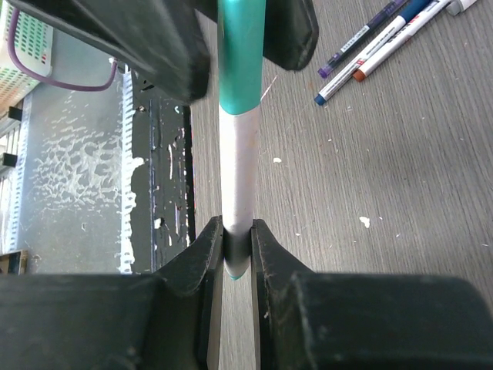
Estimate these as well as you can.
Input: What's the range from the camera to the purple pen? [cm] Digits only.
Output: 27.6
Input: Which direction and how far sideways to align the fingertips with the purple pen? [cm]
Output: right: 12.1
